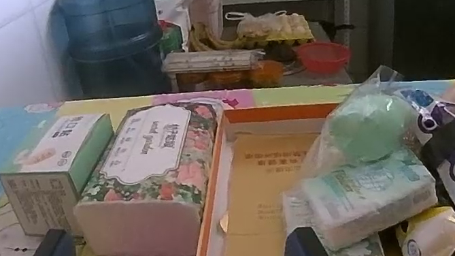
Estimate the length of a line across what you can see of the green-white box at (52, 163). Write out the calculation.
Real size ≈ 10.6 cm
Edge pixels: (30, 234), (68, 115)
Size in the image = √((68 - 30)² + (234 - 115)²) = 125 px
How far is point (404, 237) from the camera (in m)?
0.234
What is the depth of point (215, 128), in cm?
36.5
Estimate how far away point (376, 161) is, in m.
0.250
